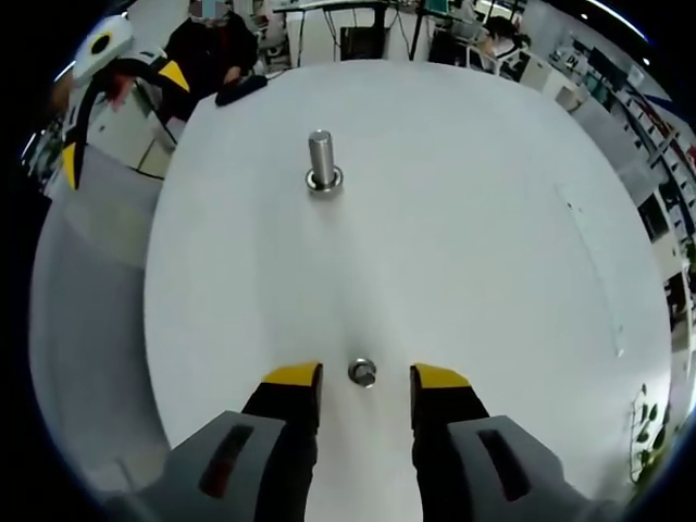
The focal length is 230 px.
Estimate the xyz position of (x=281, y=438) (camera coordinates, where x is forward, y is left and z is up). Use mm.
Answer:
(54, 23, -53)

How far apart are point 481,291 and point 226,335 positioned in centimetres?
22.7

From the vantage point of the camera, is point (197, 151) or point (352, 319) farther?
point (197, 151)

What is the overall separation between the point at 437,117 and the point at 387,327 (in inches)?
12.17

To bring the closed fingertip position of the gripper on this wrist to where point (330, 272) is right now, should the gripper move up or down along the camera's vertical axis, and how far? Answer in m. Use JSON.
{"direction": "up", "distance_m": 0.057}

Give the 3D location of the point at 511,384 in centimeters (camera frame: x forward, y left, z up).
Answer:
(15.5, -14.2, -10.8)

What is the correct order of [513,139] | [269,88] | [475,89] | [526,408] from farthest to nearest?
[475,89] > [269,88] > [513,139] > [526,408]

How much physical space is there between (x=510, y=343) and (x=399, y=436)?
12.7 cm

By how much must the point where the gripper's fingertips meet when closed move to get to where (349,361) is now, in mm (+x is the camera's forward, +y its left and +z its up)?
(40, 9, -10)

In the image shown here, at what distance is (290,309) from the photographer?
0.179m

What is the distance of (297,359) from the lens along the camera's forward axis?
0.165 metres

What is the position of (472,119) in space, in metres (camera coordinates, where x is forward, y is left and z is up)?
(0.291, -0.194, 0.245)

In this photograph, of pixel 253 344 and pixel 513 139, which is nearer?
pixel 253 344

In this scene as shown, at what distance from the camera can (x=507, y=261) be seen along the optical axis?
0.650ft

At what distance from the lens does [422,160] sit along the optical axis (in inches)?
9.54

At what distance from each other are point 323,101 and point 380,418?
40.3 cm

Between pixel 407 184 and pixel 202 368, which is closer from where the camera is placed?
pixel 202 368

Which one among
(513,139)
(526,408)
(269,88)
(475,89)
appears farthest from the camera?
(475,89)

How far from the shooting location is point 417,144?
0.831ft

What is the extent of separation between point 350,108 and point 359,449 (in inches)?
15.79

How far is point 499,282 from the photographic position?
0.190 meters

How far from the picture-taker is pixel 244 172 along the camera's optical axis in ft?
0.763

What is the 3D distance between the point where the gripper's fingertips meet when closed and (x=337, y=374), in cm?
4.5

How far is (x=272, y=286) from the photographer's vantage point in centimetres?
18.5

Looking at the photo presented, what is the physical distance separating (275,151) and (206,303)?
0.625 feet

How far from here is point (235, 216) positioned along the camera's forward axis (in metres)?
0.210

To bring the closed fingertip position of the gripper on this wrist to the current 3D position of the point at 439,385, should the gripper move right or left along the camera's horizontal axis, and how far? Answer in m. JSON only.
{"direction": "right", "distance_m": 0.030}
